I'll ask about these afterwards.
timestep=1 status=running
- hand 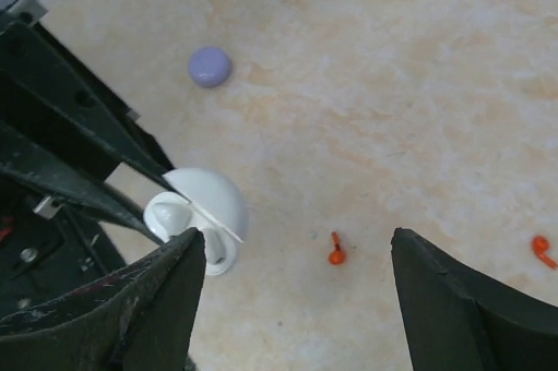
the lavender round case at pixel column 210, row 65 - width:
1.9 in
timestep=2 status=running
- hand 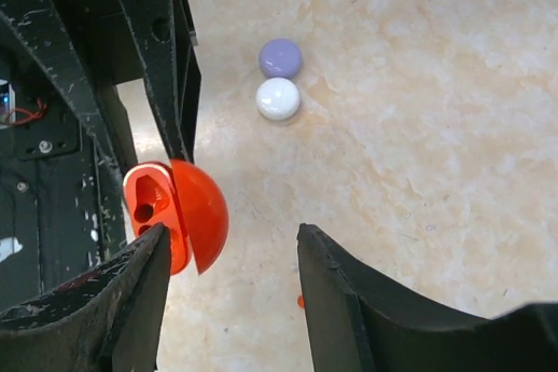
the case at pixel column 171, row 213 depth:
6.6 in
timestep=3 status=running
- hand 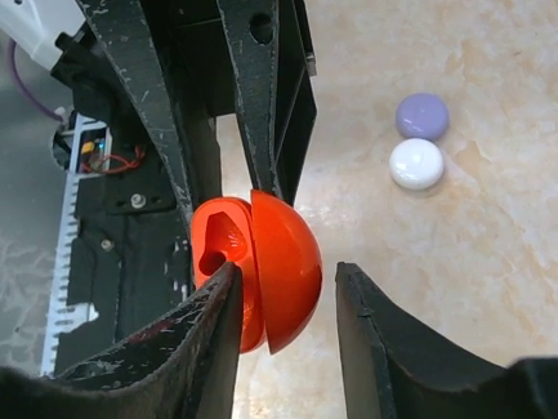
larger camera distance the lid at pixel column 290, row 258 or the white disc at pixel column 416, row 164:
the white disc
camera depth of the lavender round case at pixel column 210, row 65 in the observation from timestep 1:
19.3 in
